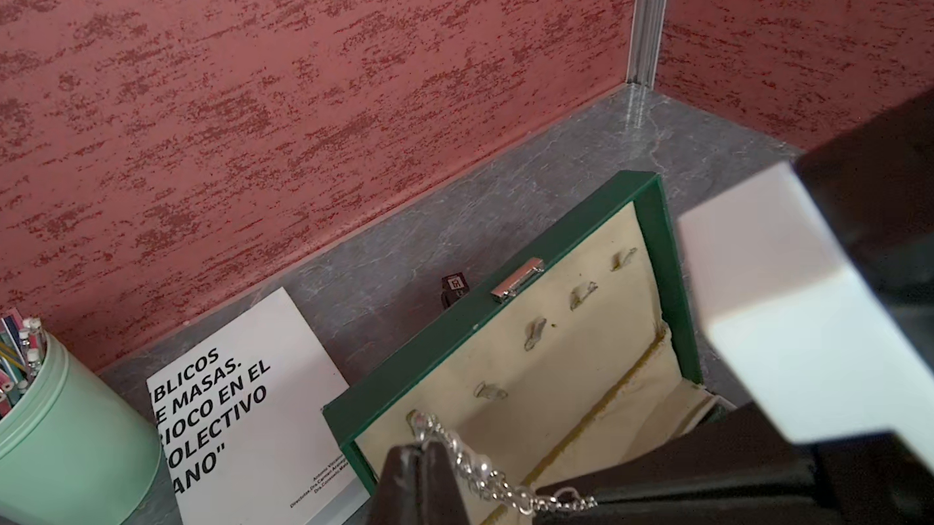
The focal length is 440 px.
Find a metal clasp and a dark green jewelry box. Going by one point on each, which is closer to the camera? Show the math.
Metal clasp: pixel (533, 268), depth ≈ 23.4 cm
Dark green jewelry box: pixel (362, 405), depth ≈ 20.9 cm
Comparison: 20.9 < 23.4
Closer: dark green jewelry box
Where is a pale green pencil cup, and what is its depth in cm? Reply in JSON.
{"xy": [60, 468], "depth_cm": 33.6}
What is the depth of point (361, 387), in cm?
21.7
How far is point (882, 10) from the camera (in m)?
0.50
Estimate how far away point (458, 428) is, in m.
0.25
